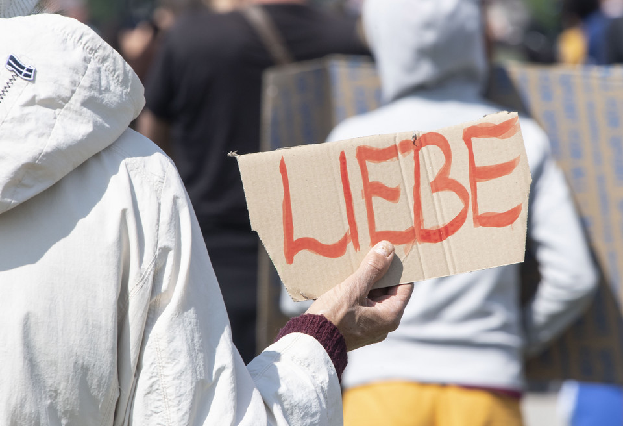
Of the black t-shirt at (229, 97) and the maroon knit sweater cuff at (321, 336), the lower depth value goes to the maroon knit sweater cuff.
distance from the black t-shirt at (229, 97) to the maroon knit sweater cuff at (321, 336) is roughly 53.2 inches
